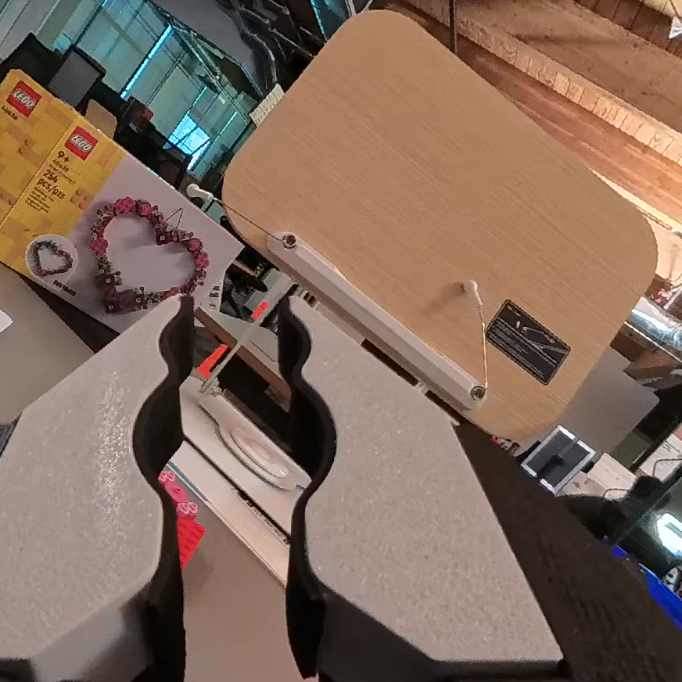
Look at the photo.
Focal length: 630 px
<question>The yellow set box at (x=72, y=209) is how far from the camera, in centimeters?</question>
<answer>51.1 centimeters</answer>
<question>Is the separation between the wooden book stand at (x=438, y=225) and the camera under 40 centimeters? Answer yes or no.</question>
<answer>No</answer>
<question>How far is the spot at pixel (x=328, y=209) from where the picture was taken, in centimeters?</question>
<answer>51.7 centimeters</answer>
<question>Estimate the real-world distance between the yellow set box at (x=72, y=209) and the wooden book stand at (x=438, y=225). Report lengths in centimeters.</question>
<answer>30.9 centimeters</answer>
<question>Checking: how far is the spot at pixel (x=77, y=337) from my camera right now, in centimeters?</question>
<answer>48.6 centimeters</answer>
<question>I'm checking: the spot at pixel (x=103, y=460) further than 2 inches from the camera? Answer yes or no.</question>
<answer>Yes</answer>
